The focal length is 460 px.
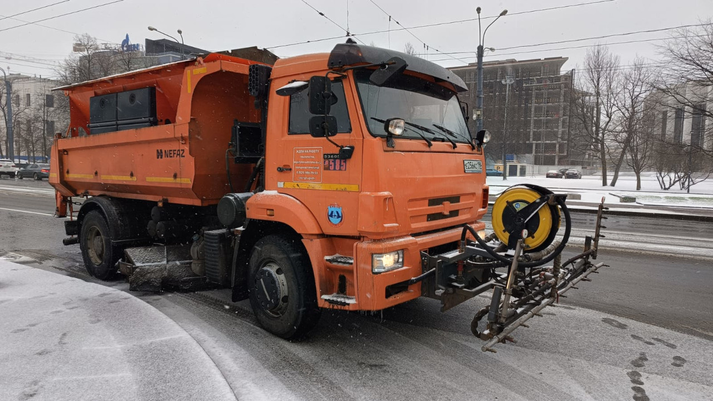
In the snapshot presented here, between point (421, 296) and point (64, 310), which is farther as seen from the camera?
point (64, 310)

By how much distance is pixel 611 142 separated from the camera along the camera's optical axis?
3544 centimetres

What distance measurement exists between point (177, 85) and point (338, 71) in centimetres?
259

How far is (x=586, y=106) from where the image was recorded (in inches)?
1329

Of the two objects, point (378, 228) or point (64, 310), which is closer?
point (378, 228)

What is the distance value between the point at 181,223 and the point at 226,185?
3.84 ft

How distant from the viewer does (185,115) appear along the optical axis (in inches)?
212

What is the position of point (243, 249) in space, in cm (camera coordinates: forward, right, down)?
(487, -119, 52)

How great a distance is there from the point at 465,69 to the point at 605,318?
79.2 metres

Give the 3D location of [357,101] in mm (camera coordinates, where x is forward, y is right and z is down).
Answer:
(4008, 7, -862)

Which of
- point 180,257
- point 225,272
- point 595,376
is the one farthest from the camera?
point 180,257

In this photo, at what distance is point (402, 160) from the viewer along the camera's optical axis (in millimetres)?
3982

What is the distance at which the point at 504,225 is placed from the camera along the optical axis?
165 inches

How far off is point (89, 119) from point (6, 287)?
2747mm

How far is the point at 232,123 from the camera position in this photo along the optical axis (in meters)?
5.60

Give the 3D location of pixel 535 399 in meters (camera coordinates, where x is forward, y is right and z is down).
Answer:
(3.34, 1.29, 1.44)

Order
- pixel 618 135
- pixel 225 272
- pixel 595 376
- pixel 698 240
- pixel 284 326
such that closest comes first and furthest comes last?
1. pixel 595 376
2. pixel 284 326
3. pixel 225 272
4. pixel 698 240
5. pixel 618 135

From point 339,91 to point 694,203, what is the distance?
860 inches

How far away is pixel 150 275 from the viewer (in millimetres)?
5992

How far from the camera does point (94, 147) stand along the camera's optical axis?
6.88m

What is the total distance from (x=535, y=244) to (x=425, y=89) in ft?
5.93

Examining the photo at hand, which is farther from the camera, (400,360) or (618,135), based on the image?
(618,135)

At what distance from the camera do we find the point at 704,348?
13.8 feet
